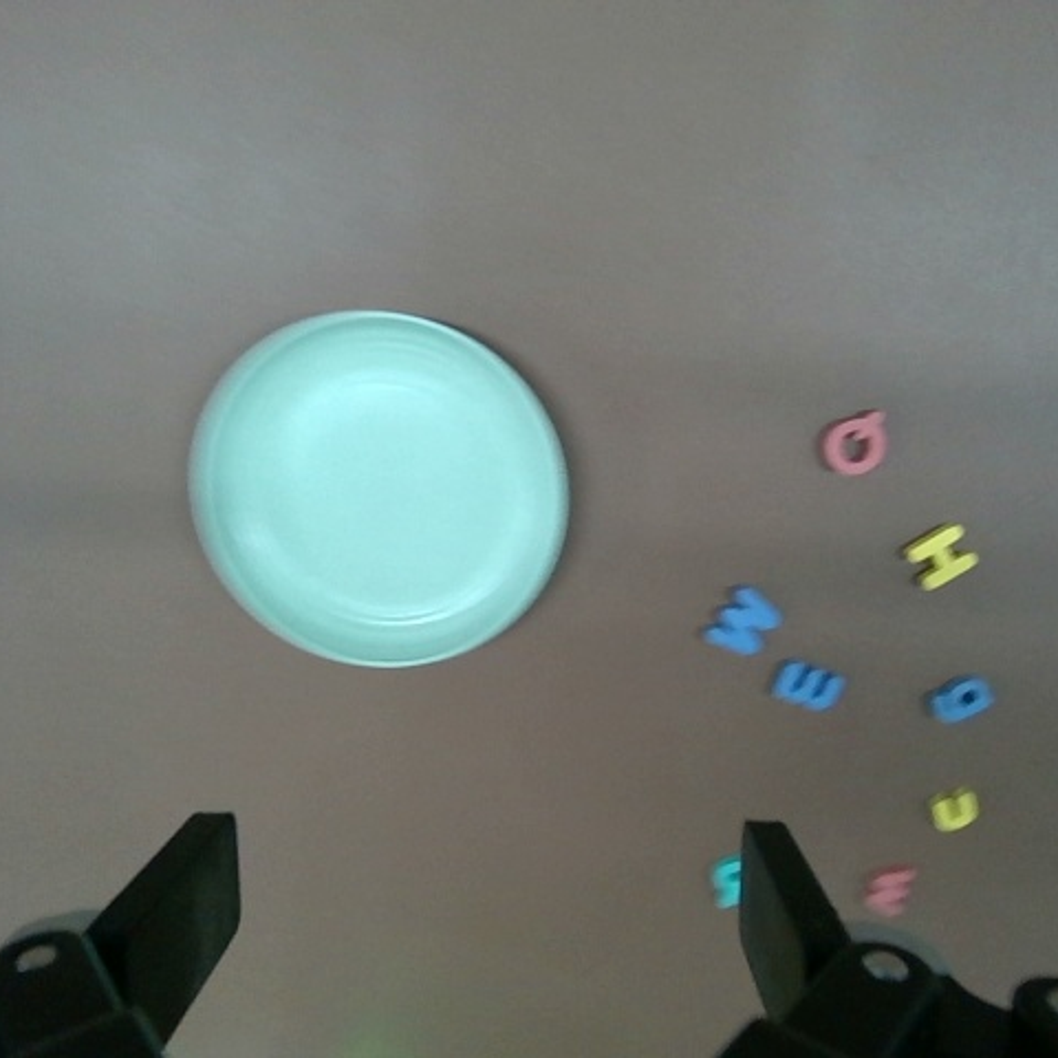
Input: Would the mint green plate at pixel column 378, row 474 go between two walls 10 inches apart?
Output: Yes
